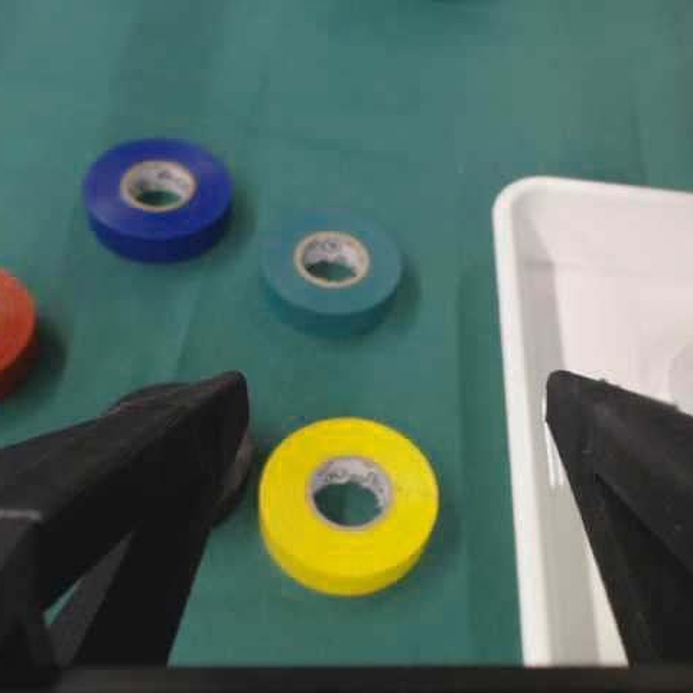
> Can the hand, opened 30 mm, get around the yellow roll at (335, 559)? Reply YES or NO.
NO
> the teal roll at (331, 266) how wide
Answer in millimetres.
about 66 mm
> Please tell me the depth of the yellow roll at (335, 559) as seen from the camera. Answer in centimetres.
about 37.0 cm
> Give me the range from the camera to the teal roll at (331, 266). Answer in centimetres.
about 48.6 cm
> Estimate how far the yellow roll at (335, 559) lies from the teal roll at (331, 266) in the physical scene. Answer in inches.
about 6.8 in
